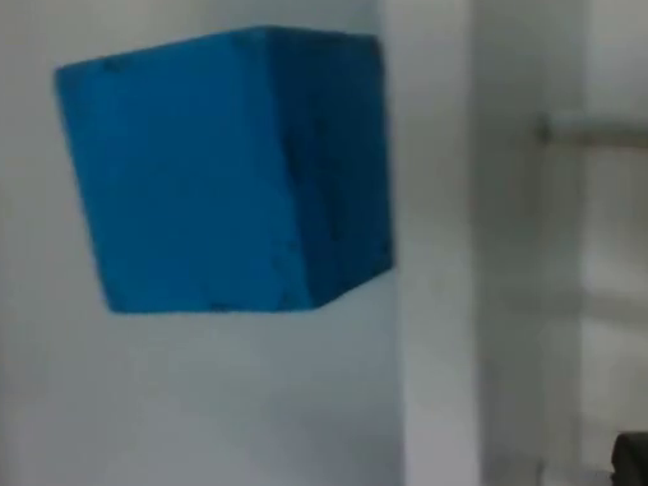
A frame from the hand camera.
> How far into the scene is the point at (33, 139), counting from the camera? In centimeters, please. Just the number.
24.2
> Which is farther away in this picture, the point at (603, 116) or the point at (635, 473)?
point at (603, 116)
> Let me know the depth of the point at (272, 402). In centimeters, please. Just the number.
22.6
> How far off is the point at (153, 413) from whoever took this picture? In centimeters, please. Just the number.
25.5
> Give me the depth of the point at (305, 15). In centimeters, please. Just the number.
20.0
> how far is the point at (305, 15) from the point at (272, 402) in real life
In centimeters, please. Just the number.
10.7
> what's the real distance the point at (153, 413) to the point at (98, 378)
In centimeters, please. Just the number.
2.2
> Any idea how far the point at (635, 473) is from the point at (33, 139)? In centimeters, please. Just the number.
19.9
